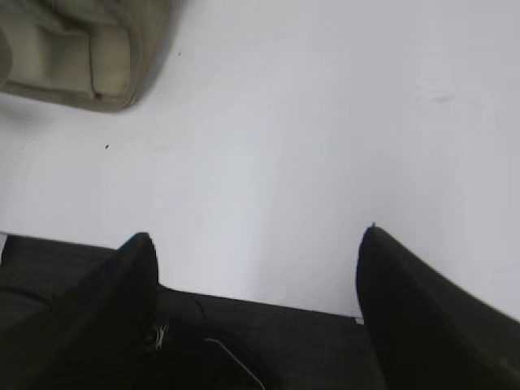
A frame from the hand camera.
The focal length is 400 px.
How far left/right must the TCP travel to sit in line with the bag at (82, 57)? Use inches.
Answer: Best guess: 4.3 inches left.
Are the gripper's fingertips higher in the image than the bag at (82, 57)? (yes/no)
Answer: No.
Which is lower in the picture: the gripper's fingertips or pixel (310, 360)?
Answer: In the picture, pixel (310, 360) appears lower than the gripper's fingertips.
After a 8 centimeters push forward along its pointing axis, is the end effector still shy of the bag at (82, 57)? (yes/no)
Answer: Yes
